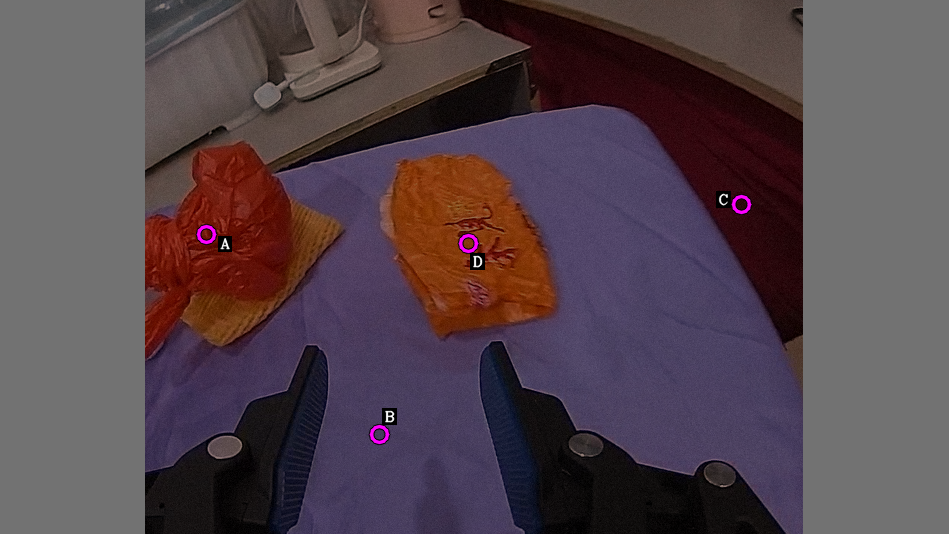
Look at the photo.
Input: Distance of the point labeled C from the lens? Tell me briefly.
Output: I'd estimate 51.3cm.
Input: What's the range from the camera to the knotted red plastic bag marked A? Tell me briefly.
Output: 24.6cm or so.
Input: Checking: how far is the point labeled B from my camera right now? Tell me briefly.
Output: About 22.8cm from the camera.
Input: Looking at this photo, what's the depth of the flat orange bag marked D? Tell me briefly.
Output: Somewhere near 27.1cm.
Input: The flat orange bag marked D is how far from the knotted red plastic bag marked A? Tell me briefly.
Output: About 16.0cm.
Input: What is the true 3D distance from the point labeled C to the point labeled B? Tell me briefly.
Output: 51.0cm or so.
